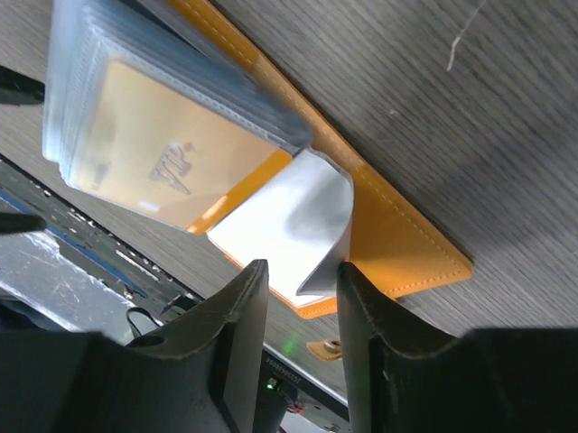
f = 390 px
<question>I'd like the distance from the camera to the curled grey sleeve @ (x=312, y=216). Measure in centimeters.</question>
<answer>13.6</answer>
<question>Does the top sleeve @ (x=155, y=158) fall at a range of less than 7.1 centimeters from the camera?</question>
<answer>No</answer>
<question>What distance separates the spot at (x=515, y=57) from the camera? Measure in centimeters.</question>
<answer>8.2</answer>
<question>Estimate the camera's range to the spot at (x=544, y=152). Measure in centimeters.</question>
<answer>9.4</answer>
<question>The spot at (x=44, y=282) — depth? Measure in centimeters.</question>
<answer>47.9</answer>
